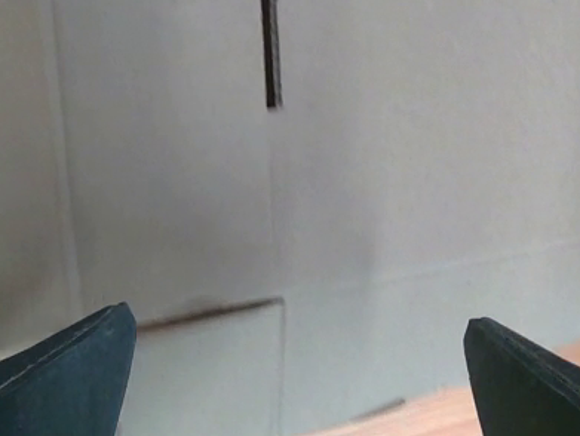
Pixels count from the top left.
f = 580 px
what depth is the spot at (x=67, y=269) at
6.1 in
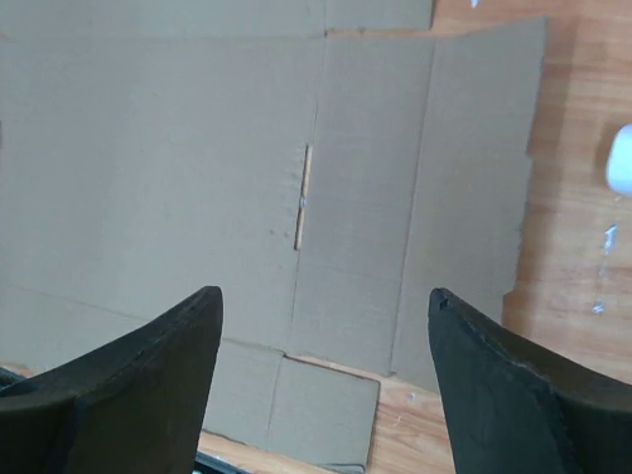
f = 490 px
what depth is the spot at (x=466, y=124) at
9.6 in
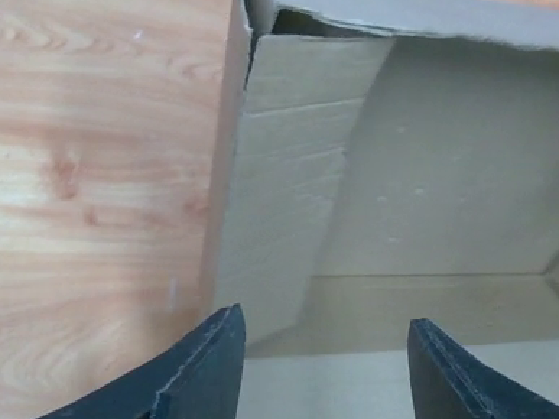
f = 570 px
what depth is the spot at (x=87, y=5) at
16.0 in
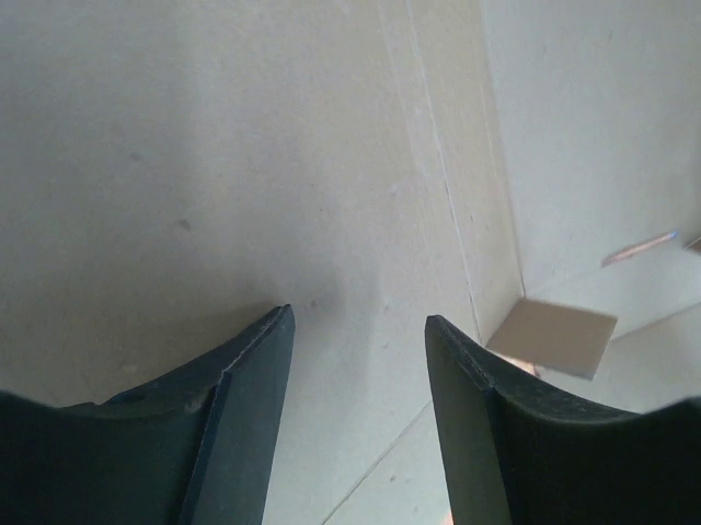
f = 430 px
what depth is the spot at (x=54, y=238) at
3.7 in
